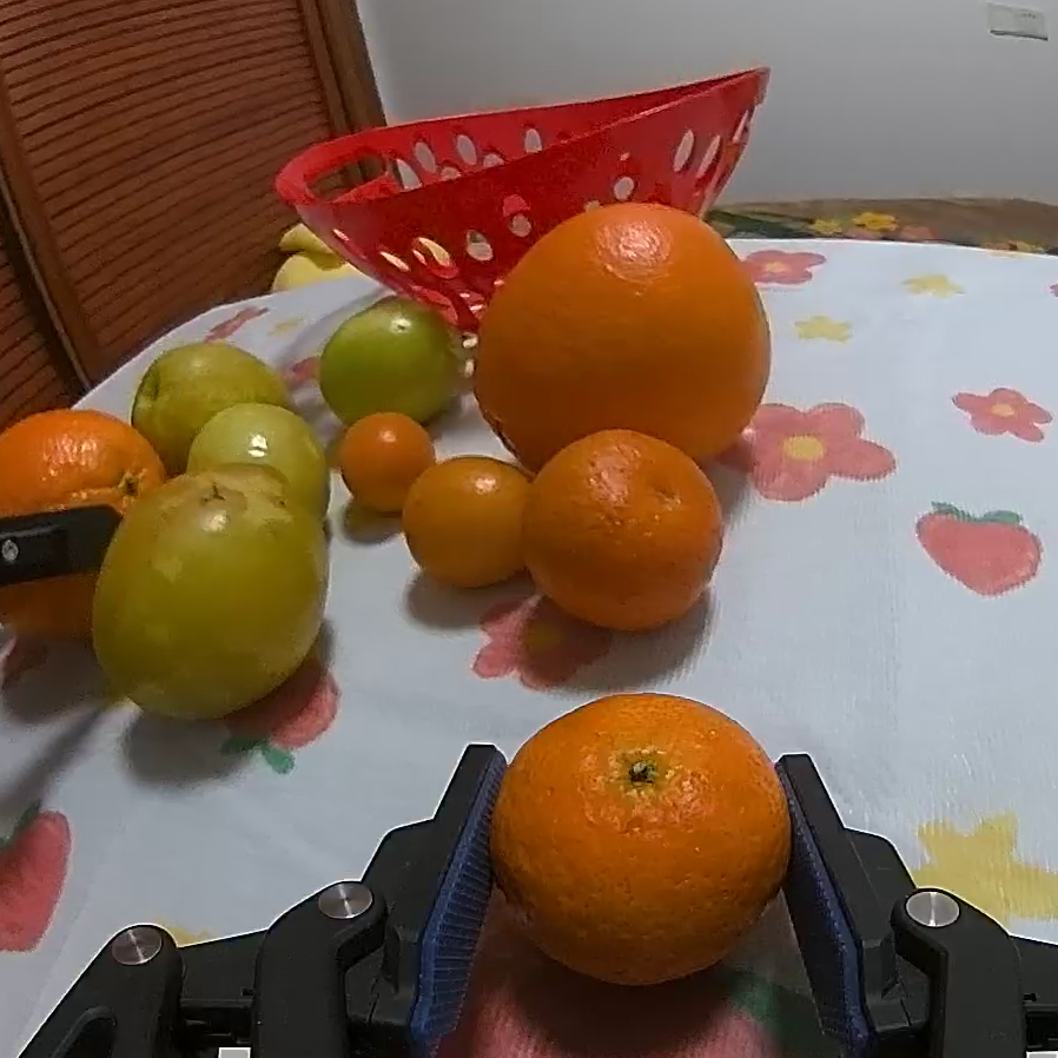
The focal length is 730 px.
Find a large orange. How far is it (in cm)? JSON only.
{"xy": [632, 319], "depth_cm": 17.0}
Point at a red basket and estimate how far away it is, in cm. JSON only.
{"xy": [468, 192], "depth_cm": 22.4}
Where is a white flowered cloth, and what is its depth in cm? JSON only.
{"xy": [1018, 580], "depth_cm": 17.0}
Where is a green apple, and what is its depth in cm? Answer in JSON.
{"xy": [213, 575], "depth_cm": 14.6}
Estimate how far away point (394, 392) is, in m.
0.249
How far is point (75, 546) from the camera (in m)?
0.160
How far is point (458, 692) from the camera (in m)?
0.172
